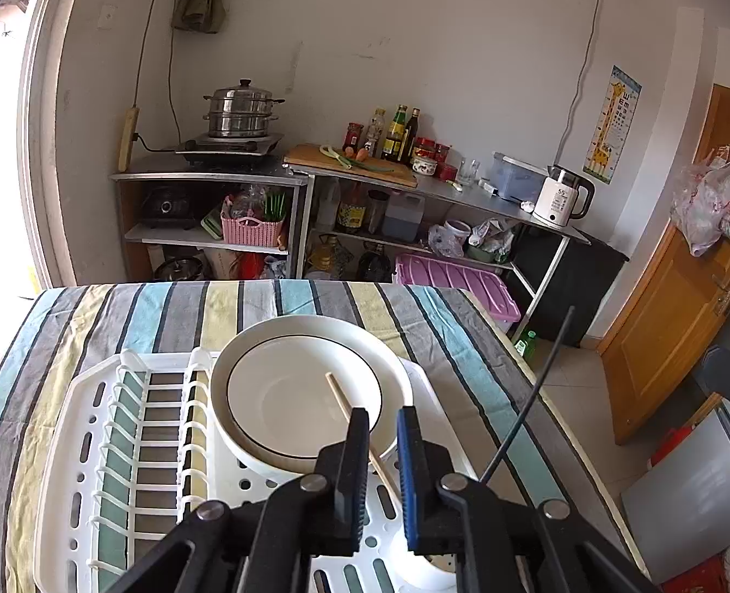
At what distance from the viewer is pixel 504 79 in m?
1.198

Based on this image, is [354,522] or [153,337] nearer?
[354,522]

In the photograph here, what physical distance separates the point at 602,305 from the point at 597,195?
0.671m

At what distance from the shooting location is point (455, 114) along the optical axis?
1305 millimetres

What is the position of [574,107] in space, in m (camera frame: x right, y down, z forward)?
(1.017, -0.986, 1.240)

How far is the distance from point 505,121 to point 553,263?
70.1cm

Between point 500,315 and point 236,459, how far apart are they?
4.051ft

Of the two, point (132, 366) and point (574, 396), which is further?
point (574, 396)

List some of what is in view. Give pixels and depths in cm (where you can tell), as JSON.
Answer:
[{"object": "white drying rack", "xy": [87, 501]}, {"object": "striped table", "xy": [299, 305], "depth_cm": 43.7}, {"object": "wooden chopstick", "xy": [345, 400]}]

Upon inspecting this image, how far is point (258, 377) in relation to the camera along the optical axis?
9.88 inches

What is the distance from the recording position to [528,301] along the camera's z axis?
141.3cm

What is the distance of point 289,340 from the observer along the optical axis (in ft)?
0.916

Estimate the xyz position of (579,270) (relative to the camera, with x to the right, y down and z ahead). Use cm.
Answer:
(114.8, -17.0, 153.8)

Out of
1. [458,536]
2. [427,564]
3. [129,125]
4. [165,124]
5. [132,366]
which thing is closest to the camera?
[458,536]

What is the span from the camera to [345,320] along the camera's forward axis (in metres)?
0.435

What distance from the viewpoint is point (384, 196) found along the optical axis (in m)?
1.419

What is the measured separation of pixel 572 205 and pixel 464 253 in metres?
0.578

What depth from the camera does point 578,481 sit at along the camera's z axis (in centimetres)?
27.8
